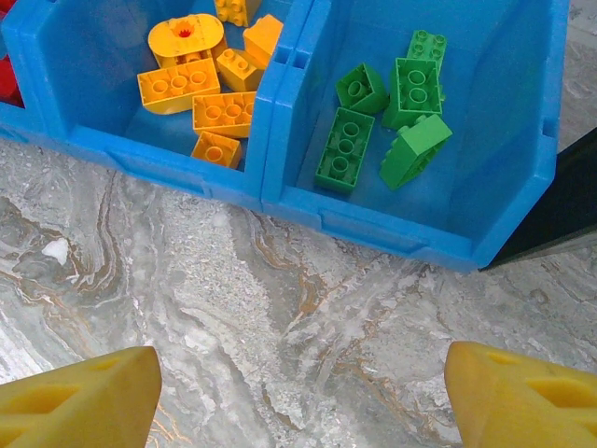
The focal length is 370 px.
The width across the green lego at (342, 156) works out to 0.031 meters.
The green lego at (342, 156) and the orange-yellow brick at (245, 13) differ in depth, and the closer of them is the green lego.
